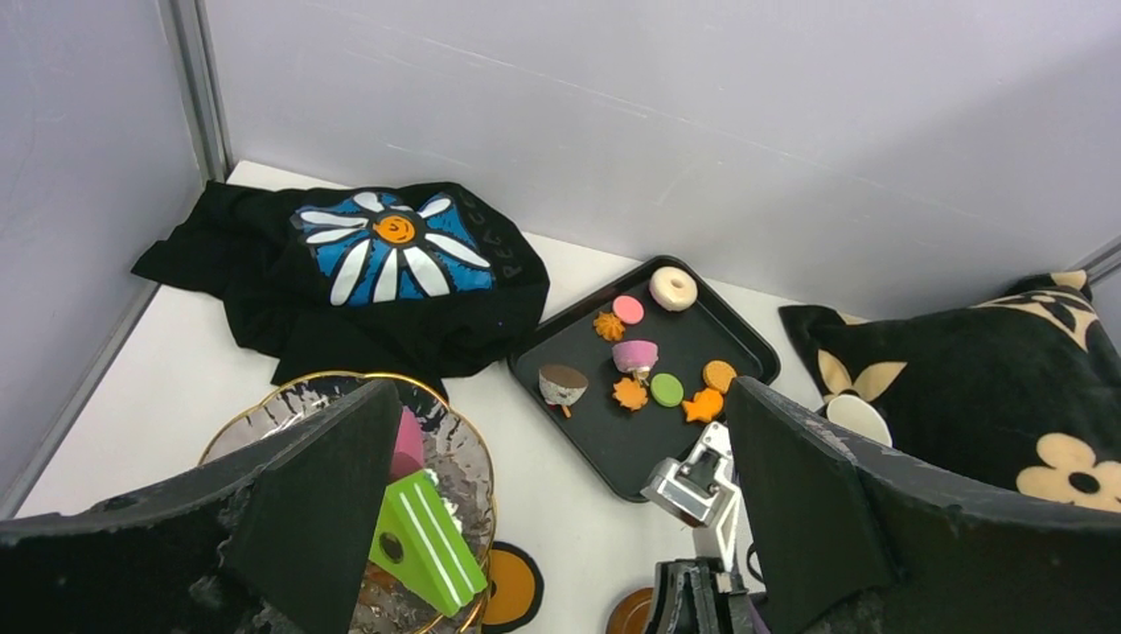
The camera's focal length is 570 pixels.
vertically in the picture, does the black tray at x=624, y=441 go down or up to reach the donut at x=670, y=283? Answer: up
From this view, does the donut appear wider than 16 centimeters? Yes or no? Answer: No
